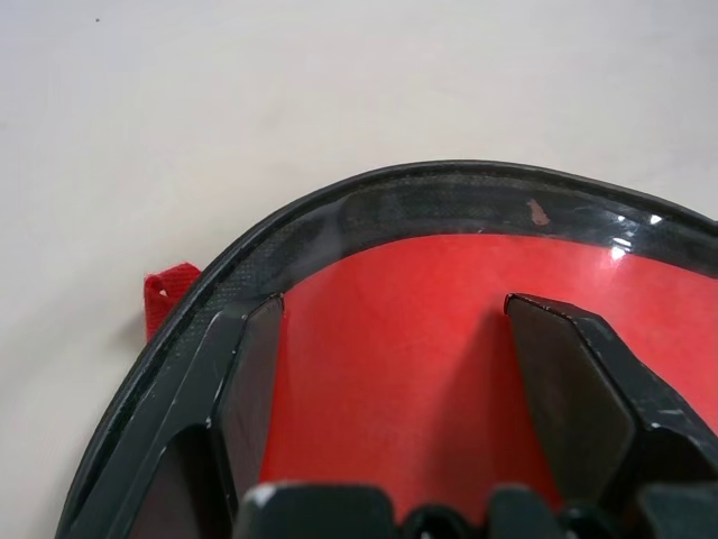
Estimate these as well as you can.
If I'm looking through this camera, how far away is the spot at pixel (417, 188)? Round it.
5 in.
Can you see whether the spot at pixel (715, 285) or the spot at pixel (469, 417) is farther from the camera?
The spot at pixel (715, 285).
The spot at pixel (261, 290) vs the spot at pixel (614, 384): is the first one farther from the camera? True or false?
True.
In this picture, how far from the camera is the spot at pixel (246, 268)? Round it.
4 in.
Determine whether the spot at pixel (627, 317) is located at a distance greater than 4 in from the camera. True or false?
True.
